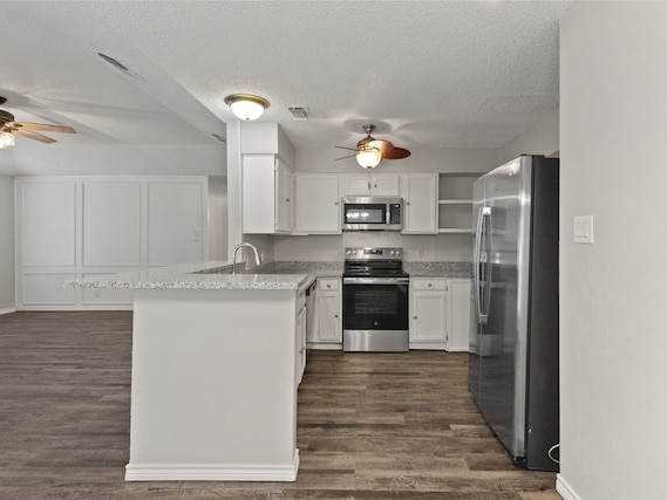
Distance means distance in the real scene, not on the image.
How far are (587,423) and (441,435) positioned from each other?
97 cm

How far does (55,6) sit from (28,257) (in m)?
6.17

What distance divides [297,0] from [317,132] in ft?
7.39

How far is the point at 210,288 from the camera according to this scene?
1931mm

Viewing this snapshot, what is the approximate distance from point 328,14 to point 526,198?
4.59 ft

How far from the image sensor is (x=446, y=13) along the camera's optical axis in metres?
1.93

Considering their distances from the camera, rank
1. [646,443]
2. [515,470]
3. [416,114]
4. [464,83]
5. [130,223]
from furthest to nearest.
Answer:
[130,223] > [416,114] > [464,83] > [515,470] > [646,443]

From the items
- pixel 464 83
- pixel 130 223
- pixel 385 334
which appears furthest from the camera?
pixel 130 223

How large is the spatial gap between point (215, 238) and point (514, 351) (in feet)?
17.9

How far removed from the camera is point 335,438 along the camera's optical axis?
2437 millimetres

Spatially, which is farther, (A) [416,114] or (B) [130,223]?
(B) [130,223]

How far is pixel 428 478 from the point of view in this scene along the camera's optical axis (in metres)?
2.05

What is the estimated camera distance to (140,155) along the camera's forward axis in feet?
19.0

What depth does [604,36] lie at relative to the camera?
160cm

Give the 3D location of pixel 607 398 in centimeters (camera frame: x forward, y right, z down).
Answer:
(159, 111, 60)

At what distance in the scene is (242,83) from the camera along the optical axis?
2.81 metres

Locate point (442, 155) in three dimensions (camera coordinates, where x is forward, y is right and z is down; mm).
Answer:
(4807, 1324, -1152)

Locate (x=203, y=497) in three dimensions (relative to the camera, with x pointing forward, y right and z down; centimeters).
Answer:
(190, -62, 118)

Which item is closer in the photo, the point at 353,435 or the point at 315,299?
the point at 353,435

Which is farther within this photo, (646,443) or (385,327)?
(385,327)

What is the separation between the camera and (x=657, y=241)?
4.35 ft

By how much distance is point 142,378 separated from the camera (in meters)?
2.03

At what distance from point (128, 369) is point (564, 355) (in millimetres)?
3639
